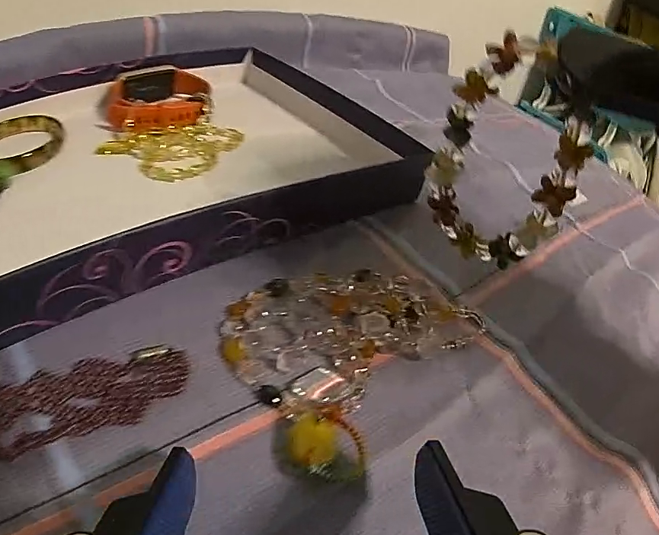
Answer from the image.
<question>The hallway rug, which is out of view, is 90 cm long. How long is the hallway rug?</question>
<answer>90 cm</answer>
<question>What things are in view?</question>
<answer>Several beaded necklaces, a bracelet, an orange watch, a shallow box, a checked cloth and two dark gripper fingers are in view.</answer>
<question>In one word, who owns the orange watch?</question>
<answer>Unknown</answer>
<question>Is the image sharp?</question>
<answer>No, somewhat blurry</answer>
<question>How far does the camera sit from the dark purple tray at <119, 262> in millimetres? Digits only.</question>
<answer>152</answer>
